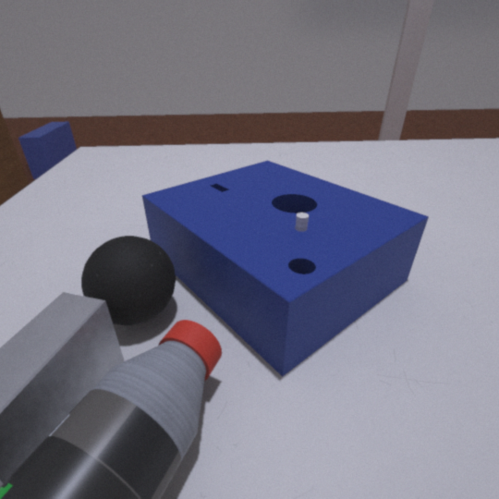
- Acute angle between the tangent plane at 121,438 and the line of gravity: 65°
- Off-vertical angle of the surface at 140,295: 15°
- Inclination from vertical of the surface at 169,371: 58°
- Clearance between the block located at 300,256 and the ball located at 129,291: 12 mm
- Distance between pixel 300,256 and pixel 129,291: 97 mm
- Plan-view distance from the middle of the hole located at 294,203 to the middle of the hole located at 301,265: 79 mm
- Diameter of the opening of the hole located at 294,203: 33 mm
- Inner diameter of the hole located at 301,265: 15 mm
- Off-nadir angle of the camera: 57°
